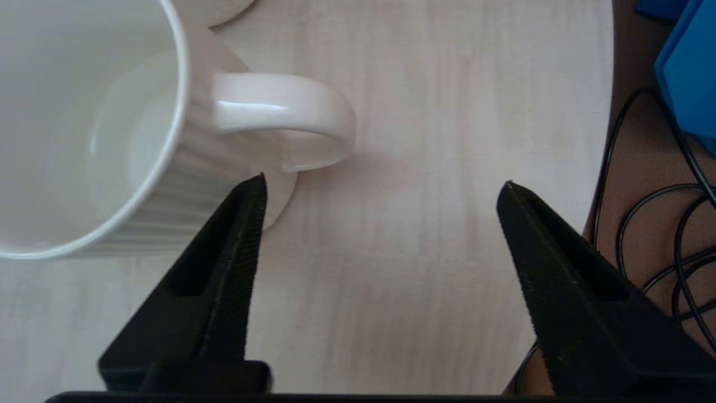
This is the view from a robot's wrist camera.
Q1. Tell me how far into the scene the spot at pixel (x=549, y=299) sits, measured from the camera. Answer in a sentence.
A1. Along the camera's viewing axis, the spot at pixel (x=549, y=299) is 9 cm out.

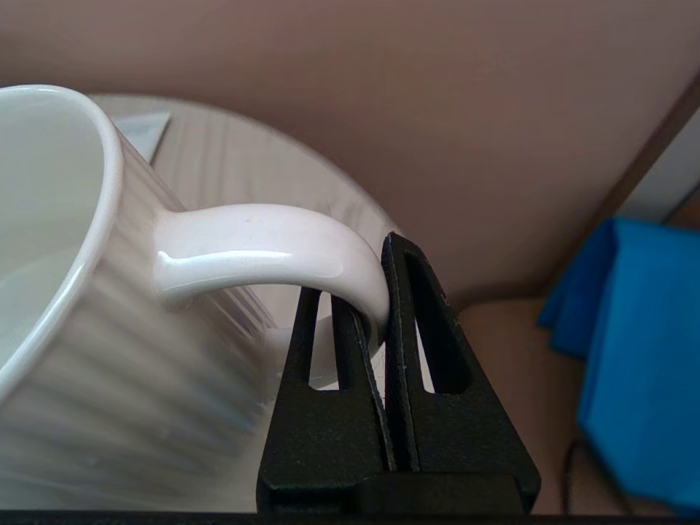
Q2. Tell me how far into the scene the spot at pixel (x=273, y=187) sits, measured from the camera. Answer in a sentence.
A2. Along the camera's viewing axis, the spot at pixel (x=273, y=187) is 31 cm out.

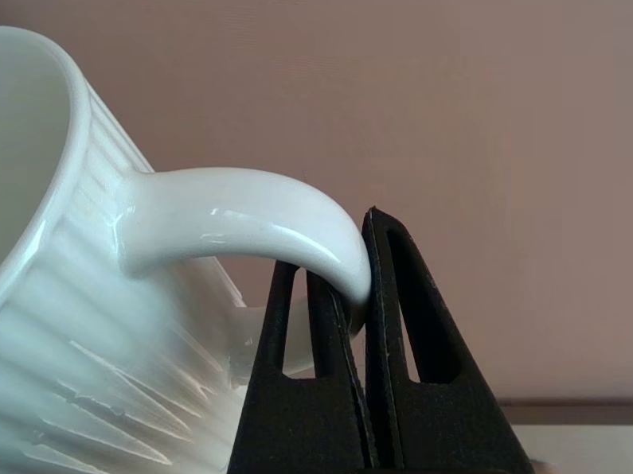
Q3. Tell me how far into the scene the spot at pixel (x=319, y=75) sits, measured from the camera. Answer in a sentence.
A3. Along the camera's viewing axis, the spot at pixel (x=319, y=75) is 29 cm out.

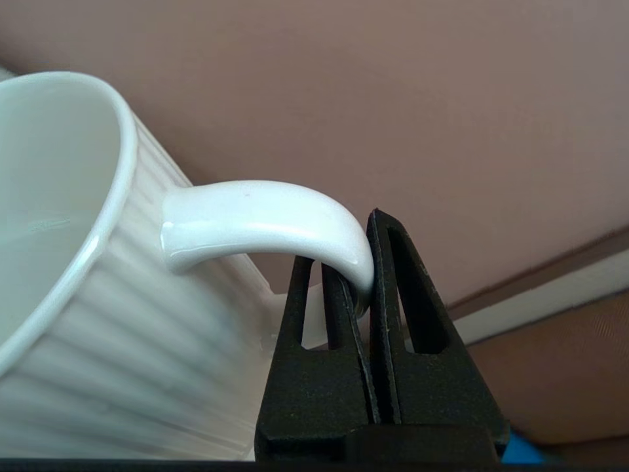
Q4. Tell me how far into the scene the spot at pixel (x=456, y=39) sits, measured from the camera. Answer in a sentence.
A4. Along the camera's viewing axis, the spot at pixel (x=456, y=39) is 25 cm out.

